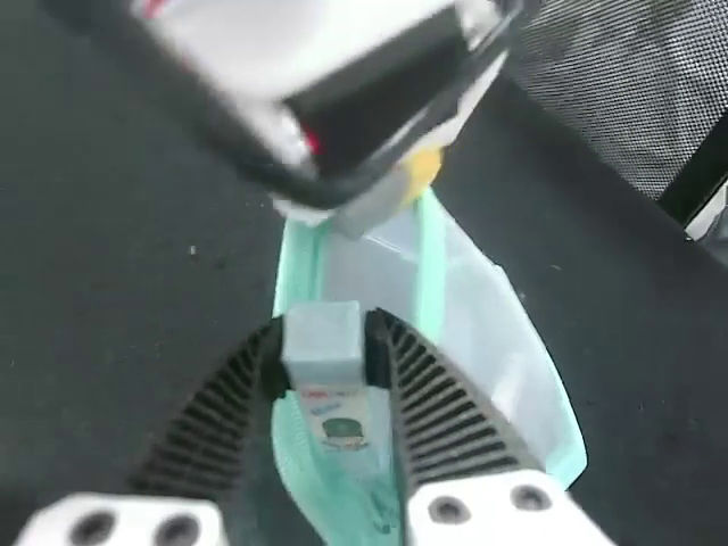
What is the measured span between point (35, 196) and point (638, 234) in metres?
0.405

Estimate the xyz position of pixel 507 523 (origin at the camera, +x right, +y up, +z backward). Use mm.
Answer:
(21, -36, -72)

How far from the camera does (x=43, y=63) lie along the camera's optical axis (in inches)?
13.58

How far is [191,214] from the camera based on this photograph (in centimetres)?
30.2

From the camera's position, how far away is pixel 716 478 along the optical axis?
28.7cm

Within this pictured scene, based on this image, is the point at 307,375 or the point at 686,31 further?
the point at 686,31

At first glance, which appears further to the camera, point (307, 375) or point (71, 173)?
point (71, 173)

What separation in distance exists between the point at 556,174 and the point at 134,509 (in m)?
0.405

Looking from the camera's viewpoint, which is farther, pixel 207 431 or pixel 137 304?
pixel 137 304

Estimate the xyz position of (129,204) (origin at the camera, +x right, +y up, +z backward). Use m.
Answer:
(-0.130, 0.035, -0.295)

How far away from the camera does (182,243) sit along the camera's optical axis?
11.33 inches

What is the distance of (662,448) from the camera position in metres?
0.289

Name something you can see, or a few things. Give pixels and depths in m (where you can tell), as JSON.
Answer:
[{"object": "pouch", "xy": [490, 330]}, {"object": "dark frame bar", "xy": [700, 189], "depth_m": 0.512}, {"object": "pale block", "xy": [322, 337], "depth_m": 0.123}, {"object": "black mesh panel", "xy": [636, 79]}]

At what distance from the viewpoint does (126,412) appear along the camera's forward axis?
0.231 meters

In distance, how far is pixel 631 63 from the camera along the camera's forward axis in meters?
0.522

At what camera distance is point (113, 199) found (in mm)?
294

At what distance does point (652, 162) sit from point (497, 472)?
563 millimetres

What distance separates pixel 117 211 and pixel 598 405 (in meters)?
0.293
